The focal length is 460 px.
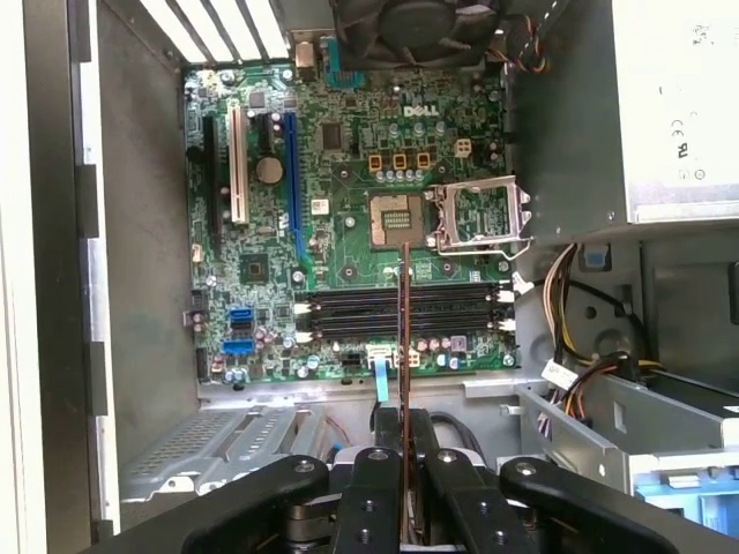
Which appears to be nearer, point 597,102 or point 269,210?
point 597,102

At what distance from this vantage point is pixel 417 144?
347mm

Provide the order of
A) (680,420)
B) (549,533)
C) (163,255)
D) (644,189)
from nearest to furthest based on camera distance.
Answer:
(549,533) < (644,189) < (680,420) < (163,255)

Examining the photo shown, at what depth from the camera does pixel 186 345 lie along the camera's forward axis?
33.3 cm

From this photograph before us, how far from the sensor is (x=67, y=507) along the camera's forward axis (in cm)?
19.1

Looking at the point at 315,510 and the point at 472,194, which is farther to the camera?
the point at 472,194

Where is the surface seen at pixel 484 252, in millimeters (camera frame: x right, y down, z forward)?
(83, -22, 334)

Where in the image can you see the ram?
[405, 335]

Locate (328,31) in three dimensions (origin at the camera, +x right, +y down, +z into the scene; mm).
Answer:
(-29, -173, 313)

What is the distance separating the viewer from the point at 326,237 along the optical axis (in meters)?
0.347

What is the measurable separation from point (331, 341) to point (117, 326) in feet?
0.488

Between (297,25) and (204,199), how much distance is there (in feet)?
0.458

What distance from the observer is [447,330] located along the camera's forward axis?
1.125ft

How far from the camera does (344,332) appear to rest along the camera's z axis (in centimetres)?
34.2

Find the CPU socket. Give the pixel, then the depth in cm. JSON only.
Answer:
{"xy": [398, 221], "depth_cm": 34.7}

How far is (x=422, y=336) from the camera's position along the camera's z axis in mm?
343

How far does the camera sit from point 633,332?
14.14 inches

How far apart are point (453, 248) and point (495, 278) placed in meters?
0.040

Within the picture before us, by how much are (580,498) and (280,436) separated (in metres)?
0.206
